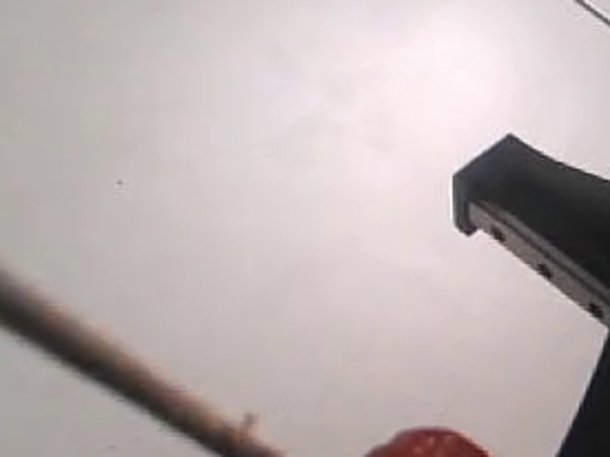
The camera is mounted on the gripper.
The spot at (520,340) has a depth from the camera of 44.5 centimetres.
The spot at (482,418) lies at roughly 41.4 centimetres from the camera.
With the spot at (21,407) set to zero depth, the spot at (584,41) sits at 26.2 centimetres.
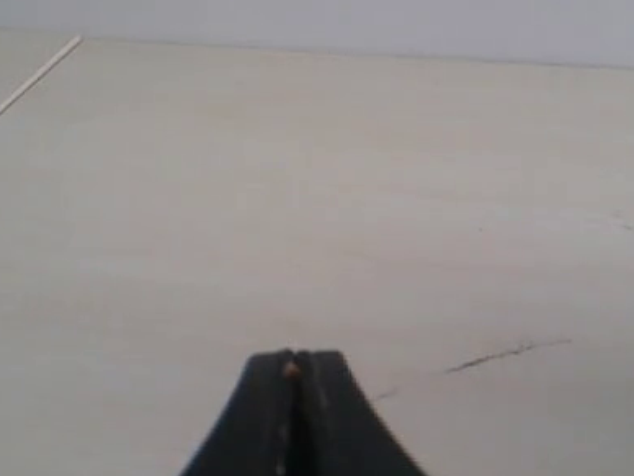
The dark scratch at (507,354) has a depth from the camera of 39.9 centimetres.
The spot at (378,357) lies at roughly 39.5 centimetres from the camera.
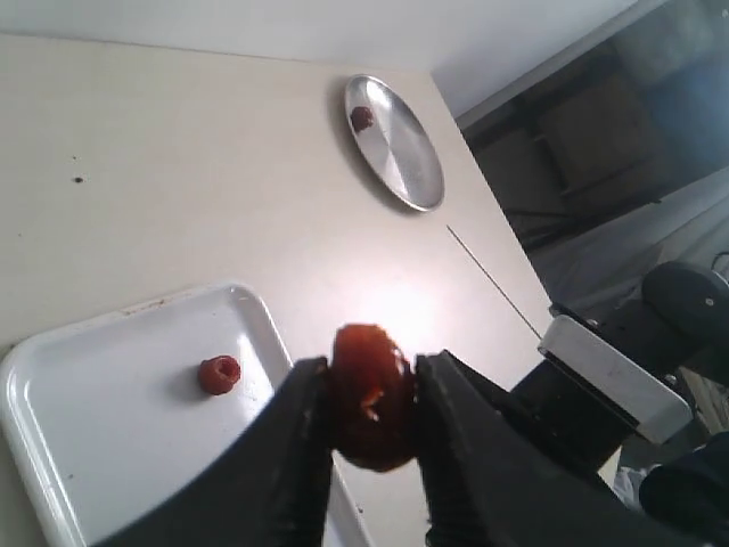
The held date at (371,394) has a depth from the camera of 11.1 centimetres.
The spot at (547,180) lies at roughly 341.8 centimetres from the camera.
